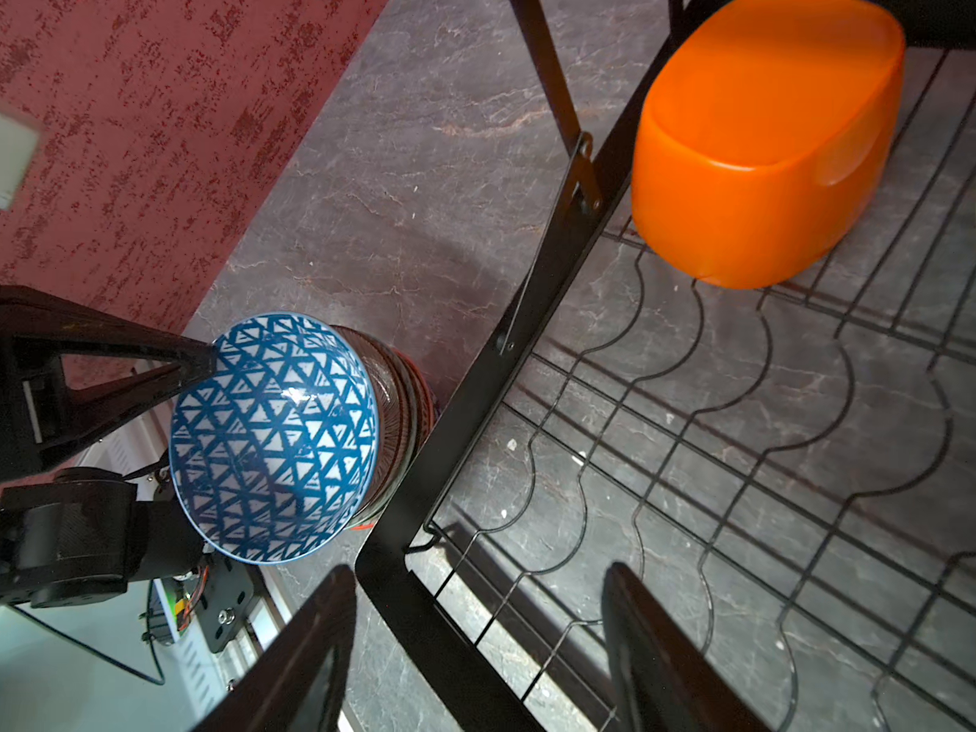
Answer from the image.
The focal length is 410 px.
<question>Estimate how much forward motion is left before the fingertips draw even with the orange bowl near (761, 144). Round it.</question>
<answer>roughly 13 cm</answer>
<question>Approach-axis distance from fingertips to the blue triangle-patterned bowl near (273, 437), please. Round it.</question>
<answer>roughly 14 cm</answer>
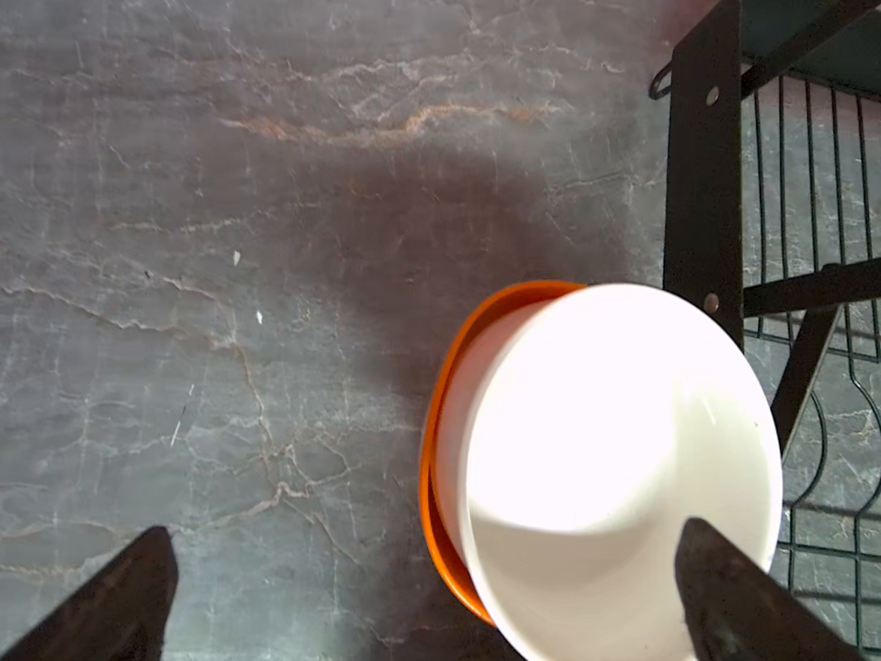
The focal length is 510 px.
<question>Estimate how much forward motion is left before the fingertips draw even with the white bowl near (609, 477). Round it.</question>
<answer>roughly 7 cm</answer>
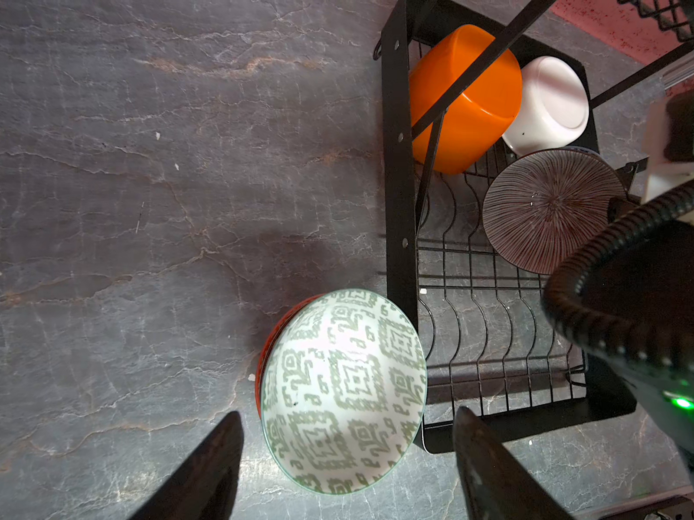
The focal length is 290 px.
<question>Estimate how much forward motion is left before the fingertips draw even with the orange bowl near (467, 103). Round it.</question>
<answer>roughly 21 cm</answer>
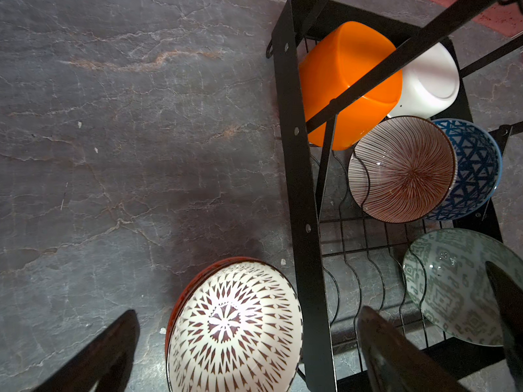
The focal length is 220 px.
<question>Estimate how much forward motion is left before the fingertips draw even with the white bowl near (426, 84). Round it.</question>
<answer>roughly 25 cm</answer>
